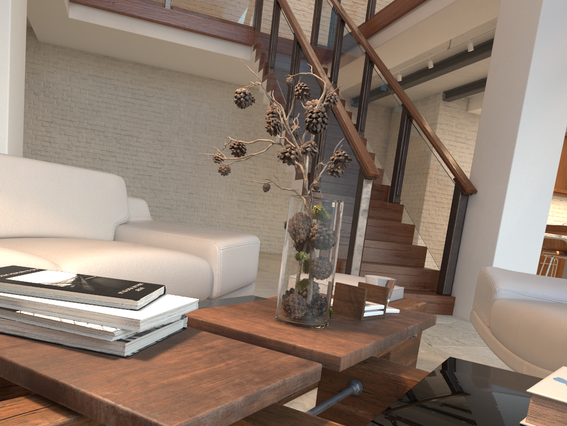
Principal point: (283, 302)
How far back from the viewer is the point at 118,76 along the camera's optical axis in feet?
25.6

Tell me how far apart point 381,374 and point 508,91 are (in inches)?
135

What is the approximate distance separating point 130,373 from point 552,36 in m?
4.06

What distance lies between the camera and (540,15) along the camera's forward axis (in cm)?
340

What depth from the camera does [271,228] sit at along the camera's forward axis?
30.0 ft

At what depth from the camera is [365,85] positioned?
5.61 metres

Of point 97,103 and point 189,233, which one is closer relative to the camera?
point 189,233

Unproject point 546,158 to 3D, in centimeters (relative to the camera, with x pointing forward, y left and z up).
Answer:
(366, -199, 109)

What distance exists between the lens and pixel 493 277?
1961mm

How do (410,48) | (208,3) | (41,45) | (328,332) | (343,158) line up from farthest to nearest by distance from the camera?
(41,45), (208,3), (410,48), (328,332), (343,158)

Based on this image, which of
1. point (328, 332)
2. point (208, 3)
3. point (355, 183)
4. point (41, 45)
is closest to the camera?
point (328, 332)

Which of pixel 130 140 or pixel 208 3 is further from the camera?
pixel 130 140

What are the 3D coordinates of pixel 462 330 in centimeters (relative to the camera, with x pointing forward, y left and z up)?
(343, -127, -20)

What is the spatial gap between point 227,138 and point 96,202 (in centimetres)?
653

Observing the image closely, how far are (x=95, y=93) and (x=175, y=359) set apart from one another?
833cm

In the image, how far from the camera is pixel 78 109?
25.3ft

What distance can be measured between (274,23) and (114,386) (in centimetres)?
660

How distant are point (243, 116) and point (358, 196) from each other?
5615 millimetres

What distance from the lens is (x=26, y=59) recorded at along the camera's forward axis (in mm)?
7359

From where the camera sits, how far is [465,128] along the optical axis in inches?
326

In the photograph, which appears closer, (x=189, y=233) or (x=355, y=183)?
(x=189, y=233)

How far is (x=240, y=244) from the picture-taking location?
2.38 metres

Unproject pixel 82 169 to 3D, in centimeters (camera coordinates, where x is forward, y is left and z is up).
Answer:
(245, 102, 68)
